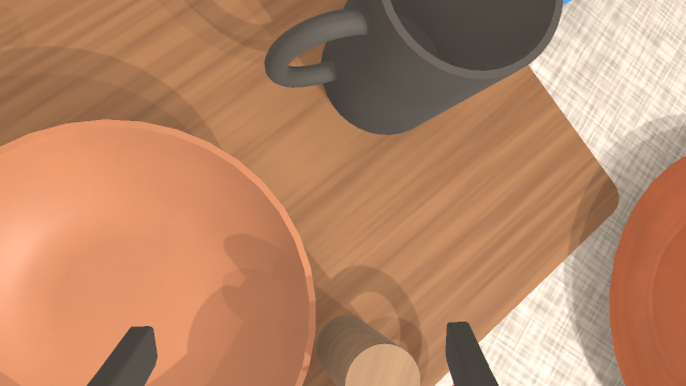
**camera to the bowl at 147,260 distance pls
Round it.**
roughly 0.25 meters

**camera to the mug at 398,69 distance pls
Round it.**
roughly 0.19 meters

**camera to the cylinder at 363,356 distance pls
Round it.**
roughly 0.20 meters

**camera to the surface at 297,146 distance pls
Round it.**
roughly 0.27 meters

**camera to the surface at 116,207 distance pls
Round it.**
roughly 0.24 meters

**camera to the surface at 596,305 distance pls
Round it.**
roughly 0.30 meters

